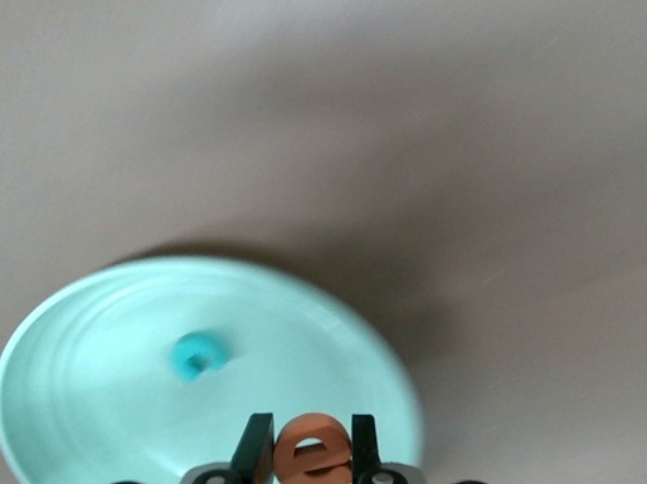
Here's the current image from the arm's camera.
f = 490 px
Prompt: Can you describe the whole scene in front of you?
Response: I'm looking down at a plain greyish-beige surface with a pale turquoise plate on it, and a small blue curved object is on the plate. My gripper is at the bottom edge, with an orange piece shaped like a lowercase letter e between its dark fingers. A soft shadow falls across the surface beyond the plate.

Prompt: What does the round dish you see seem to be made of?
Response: It seems to be made of plastic.

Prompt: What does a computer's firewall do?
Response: It monitors network traffic and blocks connections that its rules don't allow.

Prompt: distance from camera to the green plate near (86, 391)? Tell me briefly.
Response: Depth: 24.4 centimeters.

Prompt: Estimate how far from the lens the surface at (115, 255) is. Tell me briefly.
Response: Close to 22.2 centimeters.

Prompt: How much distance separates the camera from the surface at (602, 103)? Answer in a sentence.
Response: The surface at (602, 103) sits about 18.8 centimeters away.

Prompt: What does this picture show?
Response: It shows a gripper with an orange letter e between its fingers, above a pale turquoise plate with a small blue object on it.

